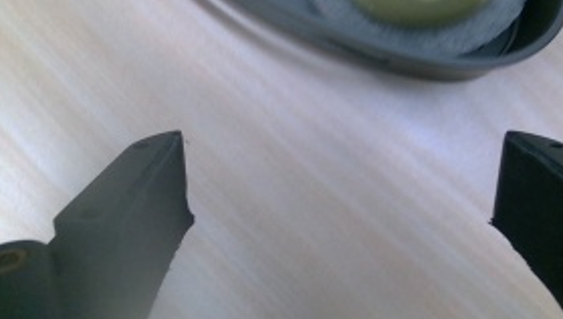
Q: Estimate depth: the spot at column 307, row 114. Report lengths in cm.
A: 18.0 cm
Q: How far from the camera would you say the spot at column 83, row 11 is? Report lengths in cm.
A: 18.8 cm
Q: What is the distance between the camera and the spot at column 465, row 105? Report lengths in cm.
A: 17.3 cm
